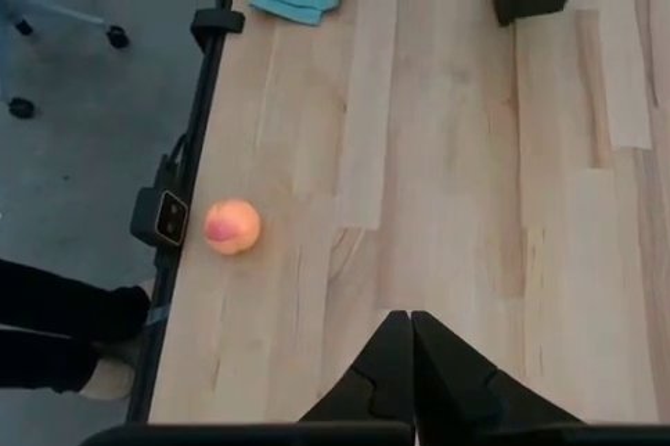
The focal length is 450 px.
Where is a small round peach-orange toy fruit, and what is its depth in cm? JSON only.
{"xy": [233, 216], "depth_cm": 40.9}
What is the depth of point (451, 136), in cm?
47.4
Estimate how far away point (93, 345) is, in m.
1.177
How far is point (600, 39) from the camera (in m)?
0.503
